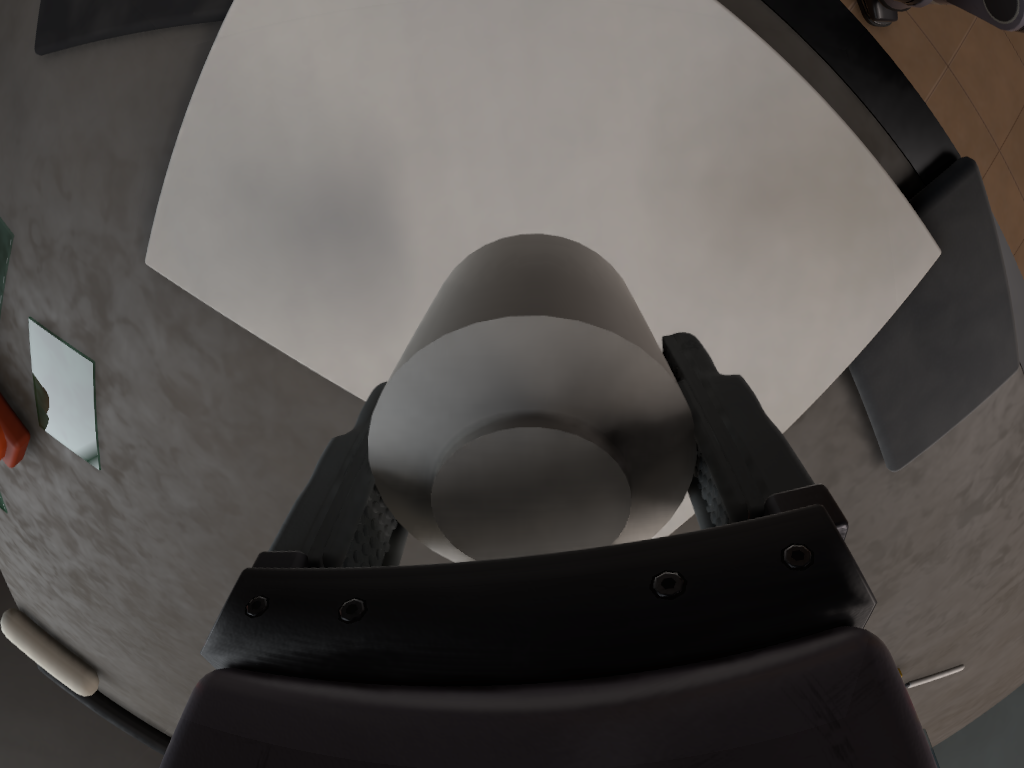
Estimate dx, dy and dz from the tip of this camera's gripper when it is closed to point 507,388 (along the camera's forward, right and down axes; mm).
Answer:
(-60, -9, -3)

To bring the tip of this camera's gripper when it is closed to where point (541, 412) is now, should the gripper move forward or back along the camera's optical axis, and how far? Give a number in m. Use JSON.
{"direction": "back", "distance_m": 0.060}

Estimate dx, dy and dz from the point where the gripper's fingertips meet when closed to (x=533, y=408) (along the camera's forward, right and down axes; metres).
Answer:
(-0.060, -0.004, 0.001)

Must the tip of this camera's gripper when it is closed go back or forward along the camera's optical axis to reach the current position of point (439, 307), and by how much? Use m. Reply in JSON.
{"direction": "back", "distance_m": 0.033}

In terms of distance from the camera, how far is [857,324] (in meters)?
0.247

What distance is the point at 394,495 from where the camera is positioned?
0.371 feet

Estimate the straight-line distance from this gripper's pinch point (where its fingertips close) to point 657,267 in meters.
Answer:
0.130

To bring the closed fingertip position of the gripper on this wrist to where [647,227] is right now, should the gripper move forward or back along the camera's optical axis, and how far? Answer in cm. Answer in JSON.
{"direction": "forward", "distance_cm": 8.0}

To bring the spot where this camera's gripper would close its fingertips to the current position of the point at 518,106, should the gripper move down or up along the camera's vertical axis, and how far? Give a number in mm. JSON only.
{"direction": "up", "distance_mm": 135}

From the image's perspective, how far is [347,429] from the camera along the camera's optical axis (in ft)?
1.081

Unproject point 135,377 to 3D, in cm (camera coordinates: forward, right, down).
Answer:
(31.9, -30.5, -0.5)

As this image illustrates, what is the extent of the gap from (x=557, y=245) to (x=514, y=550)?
9.0 cm

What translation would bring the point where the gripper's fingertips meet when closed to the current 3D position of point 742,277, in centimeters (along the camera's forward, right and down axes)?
(8.8, 11.6, -6.1)

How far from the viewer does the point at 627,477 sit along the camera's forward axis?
0.098 meters

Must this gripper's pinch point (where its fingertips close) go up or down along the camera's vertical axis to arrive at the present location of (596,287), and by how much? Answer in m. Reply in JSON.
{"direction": "up", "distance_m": 0.027}

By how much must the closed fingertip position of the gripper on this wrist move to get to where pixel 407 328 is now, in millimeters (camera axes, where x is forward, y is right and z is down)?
(118, -67, -35)

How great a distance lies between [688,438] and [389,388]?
6.5cm

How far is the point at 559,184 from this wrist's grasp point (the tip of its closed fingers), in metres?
0.125

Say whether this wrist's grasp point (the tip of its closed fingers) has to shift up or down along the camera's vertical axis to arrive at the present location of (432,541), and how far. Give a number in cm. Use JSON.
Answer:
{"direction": "down", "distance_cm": 3.6}

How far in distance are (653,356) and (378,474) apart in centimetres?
6.7
